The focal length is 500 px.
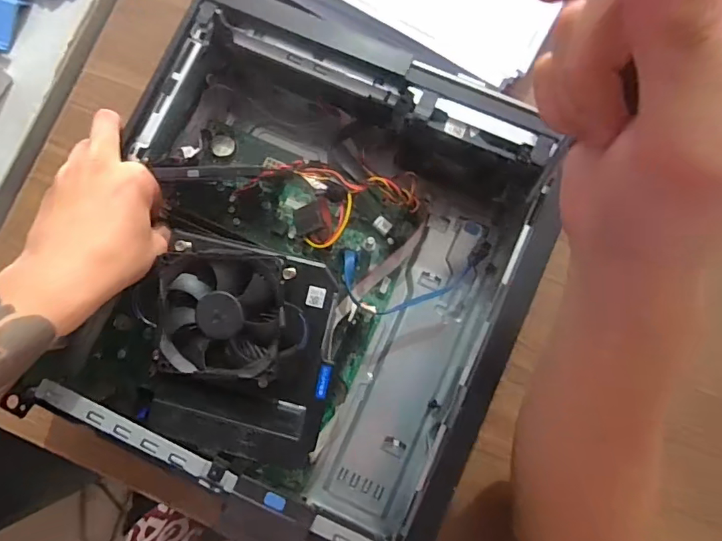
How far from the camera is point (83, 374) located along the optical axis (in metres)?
0.38

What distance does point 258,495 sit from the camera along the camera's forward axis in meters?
0.28

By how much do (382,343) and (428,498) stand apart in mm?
130

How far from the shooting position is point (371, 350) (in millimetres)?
402

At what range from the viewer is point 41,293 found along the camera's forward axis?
0.26 metres

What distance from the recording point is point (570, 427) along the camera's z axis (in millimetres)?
275

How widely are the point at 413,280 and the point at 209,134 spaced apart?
0.21 metres

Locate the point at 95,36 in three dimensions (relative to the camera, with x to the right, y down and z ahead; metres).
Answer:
(-0.243, -0.211, 0.436)

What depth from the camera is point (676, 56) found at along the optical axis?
135mm

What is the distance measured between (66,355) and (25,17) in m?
0.31

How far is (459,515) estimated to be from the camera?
409 mm

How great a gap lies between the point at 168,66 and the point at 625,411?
0.34 metres

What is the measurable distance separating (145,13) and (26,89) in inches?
5.04

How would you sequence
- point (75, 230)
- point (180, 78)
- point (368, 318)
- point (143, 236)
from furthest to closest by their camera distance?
1. point (368, 318)
2. point (180, 78)
3. point (143, 236)
4. point (75, 230)

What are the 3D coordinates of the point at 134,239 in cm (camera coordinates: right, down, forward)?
(-14.3, -1.9, 29.8)

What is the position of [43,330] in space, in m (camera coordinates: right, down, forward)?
(-0.174, 0.033, 0.253)

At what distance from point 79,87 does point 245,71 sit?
0.499 ft

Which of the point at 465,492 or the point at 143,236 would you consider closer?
the point at 143,236

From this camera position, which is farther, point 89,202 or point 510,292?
point 510,292

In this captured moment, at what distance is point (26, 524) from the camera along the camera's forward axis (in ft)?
3.94

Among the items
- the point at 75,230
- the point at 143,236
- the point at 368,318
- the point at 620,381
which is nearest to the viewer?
the point at 620,381

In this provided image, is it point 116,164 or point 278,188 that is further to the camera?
point 278,188

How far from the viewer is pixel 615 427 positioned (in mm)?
246
